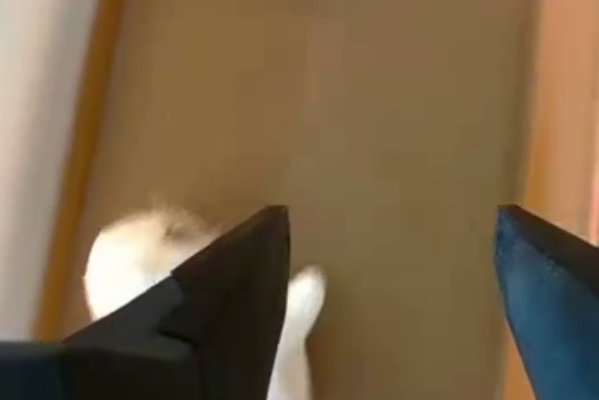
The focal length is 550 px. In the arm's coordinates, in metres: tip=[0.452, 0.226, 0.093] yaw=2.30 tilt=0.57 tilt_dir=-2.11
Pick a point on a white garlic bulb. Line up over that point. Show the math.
White garlic bulb: at (134, 265)
Where the gripper would land: (426, 238)
Error right in the picture ≈ -0.089 m
Error up in the picture ≈ -0.008 m
Picture right, in the arm's axes = (cos(yaw), sin(yaw)) = (cos(2.30), sin(2.30)) = (-0.666, 0.746)
Picture up, in the arm's axes = (-sin(yaw), cos(yaw)) = (-0.746, -0.666)
Move = error right · picture right + error up · picture up = -0.089 · (-0.666, 0.746) + (-0.008) · (-0.746, -0.666) = (0.065, -0.061) m
Goal = tip + move = (0.452, 0.226) + (0.065, -0.061) = (0.517, 0.165) m
Length of the move = √(0.065² + (-0.061)²) = 0.089 m
Lined up before moving (within 0.02 m)? 0.089 ≥ 0.02, so no
